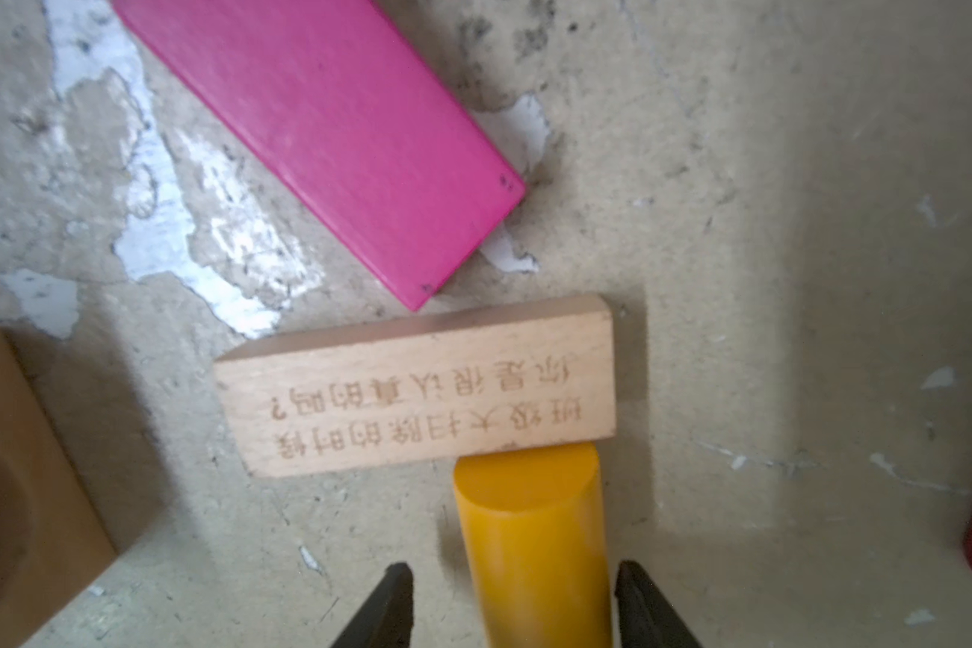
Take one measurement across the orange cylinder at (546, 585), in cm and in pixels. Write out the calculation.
Actual size ≈ 2.7 cm
Endpoints: (475, 593), (608, 579)
Apparent size = √((608 − 475)² + (593 − 579)²) = 134 px
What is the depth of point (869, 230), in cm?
8.3
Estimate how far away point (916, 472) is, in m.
0.101
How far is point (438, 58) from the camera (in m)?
0.073
